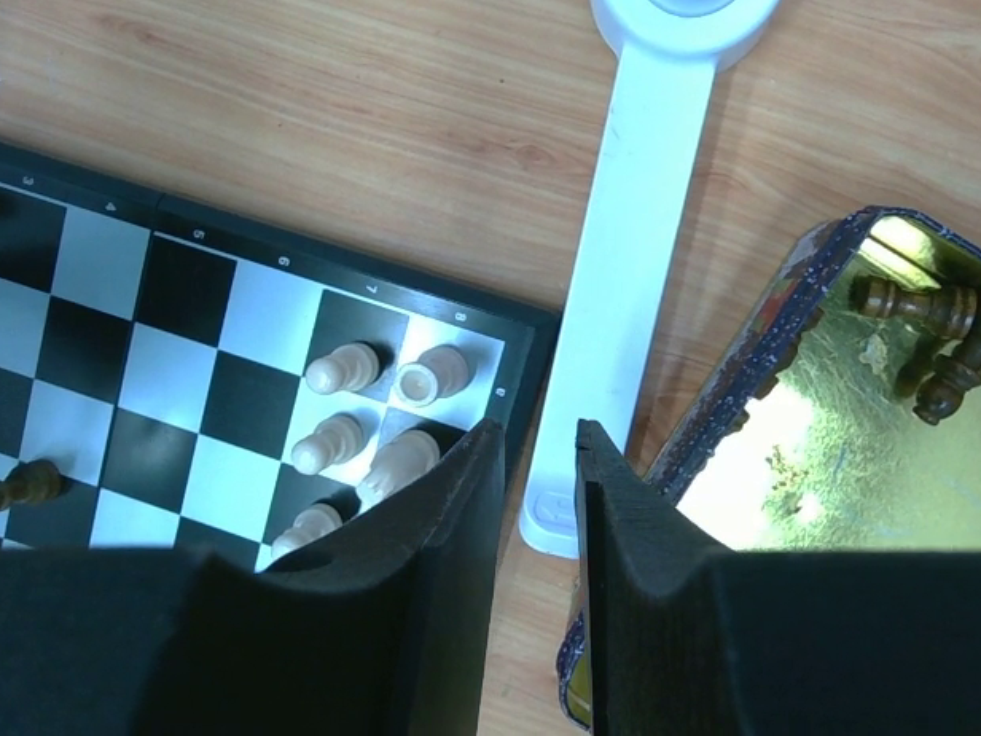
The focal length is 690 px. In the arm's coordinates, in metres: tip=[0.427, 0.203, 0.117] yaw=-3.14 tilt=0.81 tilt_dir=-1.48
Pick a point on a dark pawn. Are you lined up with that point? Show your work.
Dark pawn: at (29, 485)
Where the gripper would land, going straight down: (568, 396)
Error right in the picture ≈ -0.189 m
Error up in the picture ≈ -0.034 m
Picture right, in the arm's axes = (cos(yaw), sin(yaw)) = (cos(-3.14), sin(-3.14)) = (-1.000, -0.002)
Picture up, in the arm's axes = (-sin(yaw), cos(yaw)) = (0.002, -1.000)
Move = error right × picture right + error up × picture up = -0.189 × (-1.000, -0.002) + (-0.034) × (0.002, -1.000) = (0.189, 0.034) m
Goal = tip + move = (0.427, 0.203) + (0.189, 0.034) = (0.616, 0.237) m
Distance to move = √(0.189² + 0.034²) = 0.192 m
Lined up (within 0.02 m)? 0.192 ≥ 0.02, so no
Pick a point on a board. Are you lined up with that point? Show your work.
Board: at (132, 325)
Where the gripper would land, going straight down: (568, 396)
Error right in the picture ≈ -0.154 m
Error up in the picture ≈ 0.021 m
Picture right, in the arm's axes = (cos(yaw), sin(yaw)) = (cos(-3.14), sin(-3.14)) = (-1.000, -0.002)
Picture up, in the arm's axes = (-sin(yaw), cos(yaw)) = (0.002, -1.000)
Move = error right × picture right + error up × picture up = -0.154 × (-1.000, -0.002) + 0.021 × (0.002, -1.000) = (0.154, -0.021) m
Goal = tip + move = (0.427, 0.203) + (0.154, -0.021) = (0.581, 0.182) m
Distance to move = √(0.154² + (-0.021)²) = 0.155 m
Lined up (within 0.02 m)? 0.155 ≥ 0.02, so no
